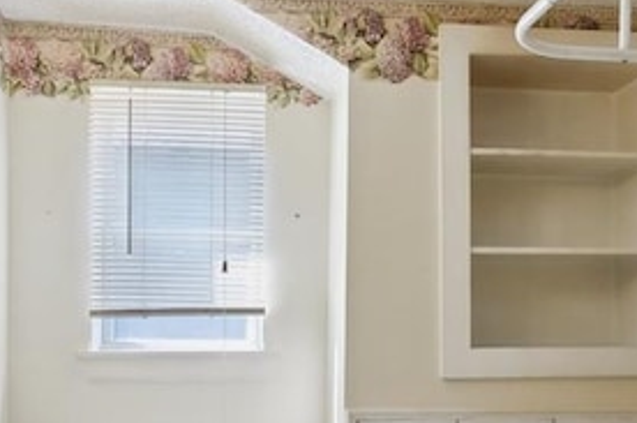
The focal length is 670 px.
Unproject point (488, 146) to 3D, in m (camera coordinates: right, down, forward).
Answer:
(0.55, -0.19, 2.23)

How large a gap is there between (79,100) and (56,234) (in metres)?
0.43

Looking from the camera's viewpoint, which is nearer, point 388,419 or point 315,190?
point 388,419

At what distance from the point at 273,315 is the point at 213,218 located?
37cm

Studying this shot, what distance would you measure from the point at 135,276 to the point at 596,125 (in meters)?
1.58

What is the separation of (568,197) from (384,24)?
0.82 metres

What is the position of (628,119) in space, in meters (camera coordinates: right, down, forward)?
(1.00, -0.28, 2.23)

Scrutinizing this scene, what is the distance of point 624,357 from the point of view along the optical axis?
195cm

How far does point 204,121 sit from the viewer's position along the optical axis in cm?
226

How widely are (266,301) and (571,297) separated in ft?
3.27

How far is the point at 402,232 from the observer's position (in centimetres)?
195

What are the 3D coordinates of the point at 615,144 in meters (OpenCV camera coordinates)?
(0.97, -0.20, 2.25)

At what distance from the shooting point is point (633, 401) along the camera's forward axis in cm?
195

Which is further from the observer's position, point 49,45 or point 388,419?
point 49,45

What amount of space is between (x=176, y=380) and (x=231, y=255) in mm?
440

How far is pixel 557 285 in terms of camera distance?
2177 millimetres

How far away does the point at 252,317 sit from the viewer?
218 centimetres

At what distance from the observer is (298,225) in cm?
222

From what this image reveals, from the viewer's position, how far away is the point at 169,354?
2.11 metres

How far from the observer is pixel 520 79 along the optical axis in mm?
2200
